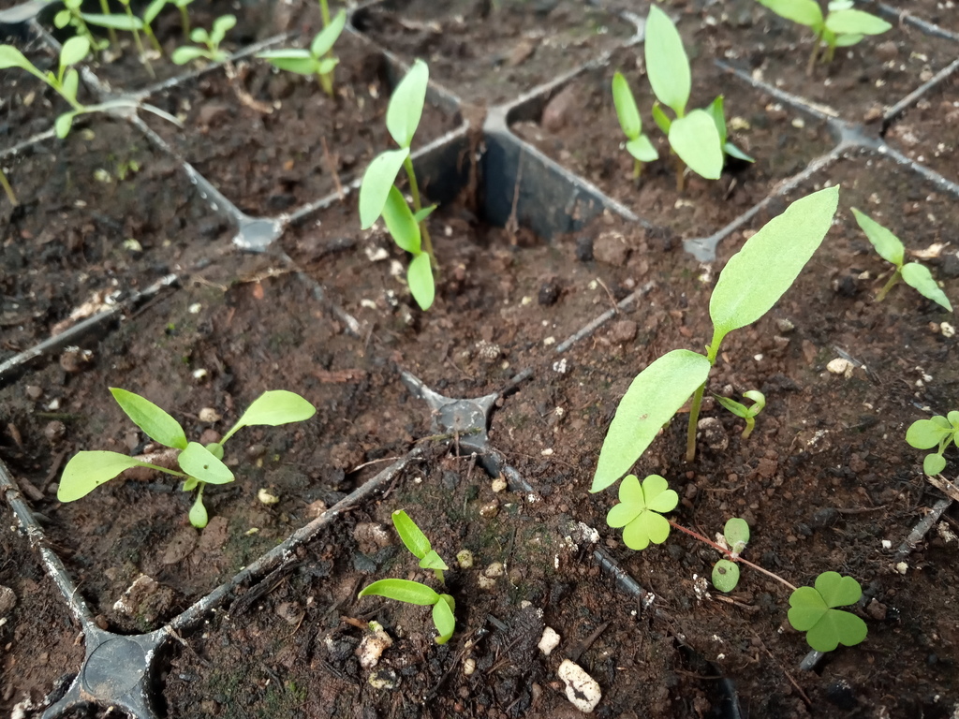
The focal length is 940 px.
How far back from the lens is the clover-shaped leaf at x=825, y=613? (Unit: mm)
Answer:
118 mm
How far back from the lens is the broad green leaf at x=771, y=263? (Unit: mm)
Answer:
111 mm
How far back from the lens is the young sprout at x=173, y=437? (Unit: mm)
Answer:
132 mm
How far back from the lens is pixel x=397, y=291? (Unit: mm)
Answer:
163 mm
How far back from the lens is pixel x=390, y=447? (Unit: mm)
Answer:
144 mm
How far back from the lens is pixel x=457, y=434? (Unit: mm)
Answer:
143 mm
